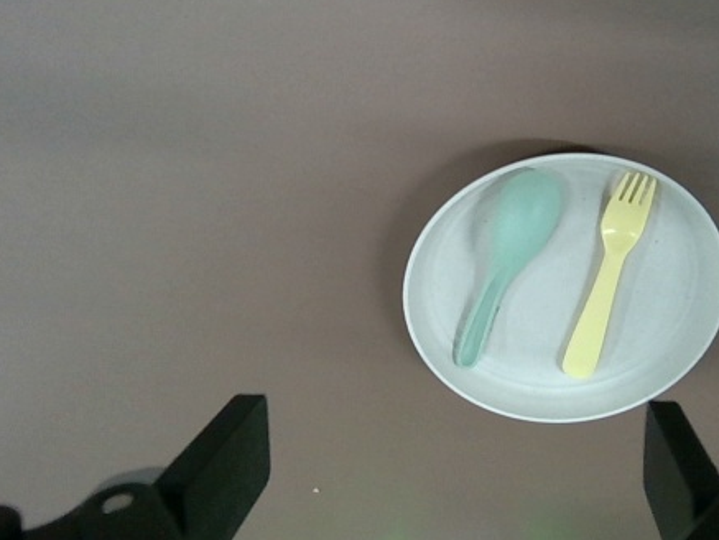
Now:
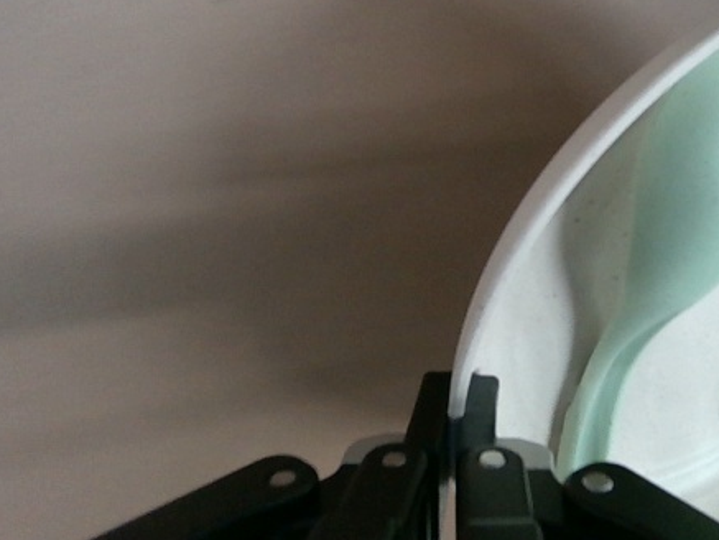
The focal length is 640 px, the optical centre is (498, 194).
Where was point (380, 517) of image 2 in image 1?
on the gripper
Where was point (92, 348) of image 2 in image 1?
out of view
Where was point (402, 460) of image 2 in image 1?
on the gripper
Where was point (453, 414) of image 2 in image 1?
on the gripper
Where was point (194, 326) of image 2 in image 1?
out of view
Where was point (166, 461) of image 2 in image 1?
out of view
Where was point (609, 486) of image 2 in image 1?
on the gripper
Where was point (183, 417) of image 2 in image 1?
out of view
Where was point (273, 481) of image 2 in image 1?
on the gripper
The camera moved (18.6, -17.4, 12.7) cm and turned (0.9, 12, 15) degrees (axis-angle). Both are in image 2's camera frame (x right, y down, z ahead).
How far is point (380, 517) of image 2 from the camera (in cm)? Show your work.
In image 1: it moves with the camera, so can't triangulate
Depth by eye ≈ 9.4 cm
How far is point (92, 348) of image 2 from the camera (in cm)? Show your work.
In image 1: out of view, so can't triangulate
Depth by eye ≈ 23.2 cm
